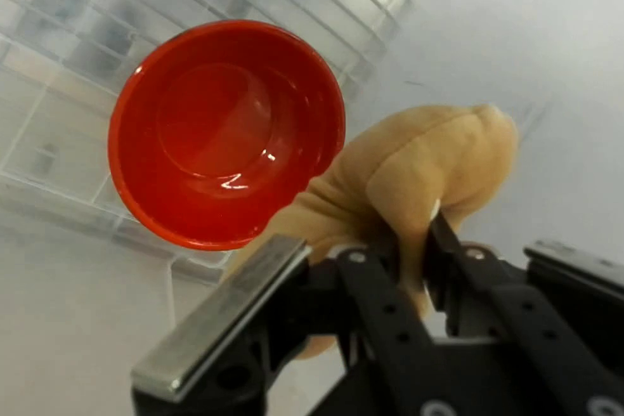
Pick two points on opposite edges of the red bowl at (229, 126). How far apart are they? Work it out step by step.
Actual size: about 15.7 cm
Edges: (132, 212), (307, 44)
Size in the image = sqrt((307 - 132)^2 + (212 - 44)^2) = 243 px
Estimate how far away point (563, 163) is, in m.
0.550
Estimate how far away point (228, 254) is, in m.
0.406
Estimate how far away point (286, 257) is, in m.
0.122
